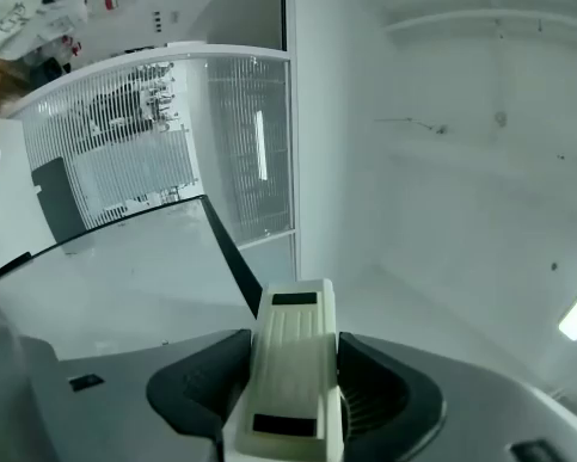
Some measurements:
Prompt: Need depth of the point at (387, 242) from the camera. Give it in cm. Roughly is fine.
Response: 218

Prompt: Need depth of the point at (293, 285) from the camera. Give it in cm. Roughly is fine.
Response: 11

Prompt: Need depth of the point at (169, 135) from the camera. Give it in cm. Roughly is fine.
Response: 85

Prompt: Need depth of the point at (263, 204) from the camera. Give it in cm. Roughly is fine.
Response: 129

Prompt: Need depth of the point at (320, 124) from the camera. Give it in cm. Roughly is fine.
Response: 125

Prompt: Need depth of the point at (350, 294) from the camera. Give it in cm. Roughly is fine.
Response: 222

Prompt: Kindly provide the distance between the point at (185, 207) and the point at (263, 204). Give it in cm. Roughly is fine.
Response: 90

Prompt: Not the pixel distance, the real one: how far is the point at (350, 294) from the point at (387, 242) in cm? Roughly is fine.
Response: 84

